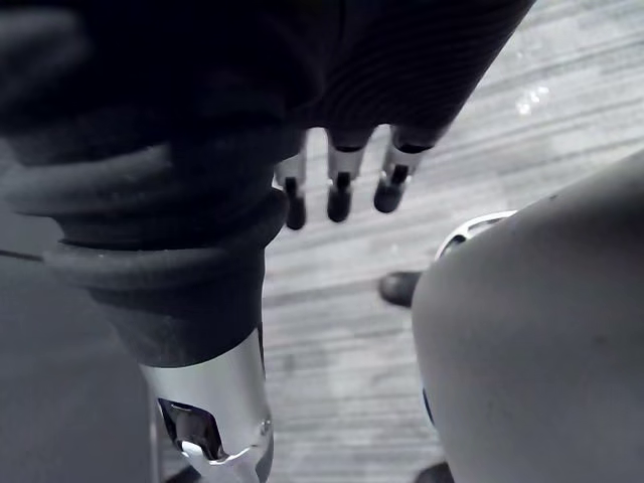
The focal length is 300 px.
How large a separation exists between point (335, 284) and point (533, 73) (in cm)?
51.2

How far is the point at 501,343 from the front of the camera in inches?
4.29

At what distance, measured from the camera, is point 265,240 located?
67mm

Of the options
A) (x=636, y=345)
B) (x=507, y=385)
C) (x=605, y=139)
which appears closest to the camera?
(x=636, y=345)

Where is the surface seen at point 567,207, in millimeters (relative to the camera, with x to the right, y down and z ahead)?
(83, -15, 99)

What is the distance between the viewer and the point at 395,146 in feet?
0.40

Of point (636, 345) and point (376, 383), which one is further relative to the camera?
point (376, 383)

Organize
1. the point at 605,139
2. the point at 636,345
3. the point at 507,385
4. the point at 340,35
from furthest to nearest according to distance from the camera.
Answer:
the point at 605,139 > the point at 507,385 > the point at 636,345 > the point at 340,35

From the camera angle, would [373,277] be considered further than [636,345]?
Yes

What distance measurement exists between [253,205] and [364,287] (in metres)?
0.54

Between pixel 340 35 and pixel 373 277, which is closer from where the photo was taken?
pixel 340 35

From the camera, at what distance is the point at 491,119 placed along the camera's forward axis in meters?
0.54

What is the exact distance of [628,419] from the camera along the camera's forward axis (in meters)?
0.08

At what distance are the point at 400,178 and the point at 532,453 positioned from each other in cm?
14.2

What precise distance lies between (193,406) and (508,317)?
105mm

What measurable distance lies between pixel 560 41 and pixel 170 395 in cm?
75.5

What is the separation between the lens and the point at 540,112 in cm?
51.2

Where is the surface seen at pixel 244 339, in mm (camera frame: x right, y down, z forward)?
(-17, 21, 74)

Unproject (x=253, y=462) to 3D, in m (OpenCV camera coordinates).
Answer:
(-0.018, 0.064, 0.093)

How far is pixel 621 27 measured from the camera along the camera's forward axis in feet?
1.58

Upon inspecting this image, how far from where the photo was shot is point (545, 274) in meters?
0.10

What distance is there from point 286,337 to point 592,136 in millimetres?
637

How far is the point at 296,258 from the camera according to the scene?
0.64 meters
